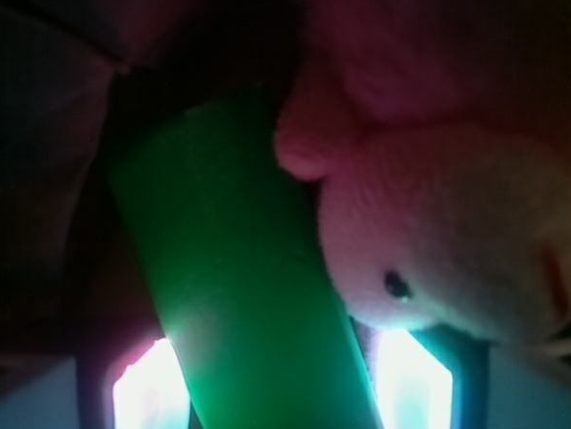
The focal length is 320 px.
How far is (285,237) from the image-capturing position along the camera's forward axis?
0.075 m

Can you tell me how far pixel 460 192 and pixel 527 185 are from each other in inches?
0.48

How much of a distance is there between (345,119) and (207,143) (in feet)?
0.103

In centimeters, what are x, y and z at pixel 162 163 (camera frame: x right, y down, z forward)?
(-2.9, -1.2, 7.4)

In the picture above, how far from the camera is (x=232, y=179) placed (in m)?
0.074

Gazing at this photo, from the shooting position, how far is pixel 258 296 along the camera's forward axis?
0.070m

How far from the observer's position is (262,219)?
0.245 feet

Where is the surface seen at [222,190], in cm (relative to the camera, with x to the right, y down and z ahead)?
(-1.5, -0.6, 7.4)

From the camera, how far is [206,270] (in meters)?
0.070

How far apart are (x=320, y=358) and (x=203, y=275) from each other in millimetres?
32

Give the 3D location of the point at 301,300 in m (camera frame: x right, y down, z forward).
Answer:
(0.004, 0.019, 0.070)

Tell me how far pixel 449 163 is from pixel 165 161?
6.0 cm

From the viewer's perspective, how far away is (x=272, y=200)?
75mm

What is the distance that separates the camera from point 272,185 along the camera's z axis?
0.075 meters

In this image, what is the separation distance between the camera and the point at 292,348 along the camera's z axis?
6.9 cm

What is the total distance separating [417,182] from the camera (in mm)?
61
